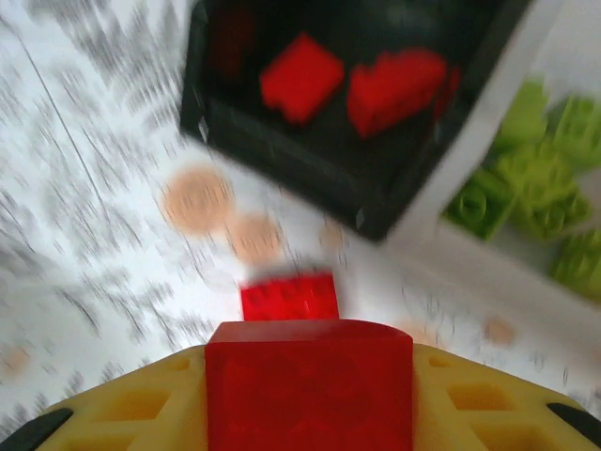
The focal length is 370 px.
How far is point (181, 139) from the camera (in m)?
0.22
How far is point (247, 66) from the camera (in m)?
0.21
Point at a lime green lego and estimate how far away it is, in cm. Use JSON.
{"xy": [577, 132], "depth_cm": 19.6}
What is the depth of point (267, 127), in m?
0.17
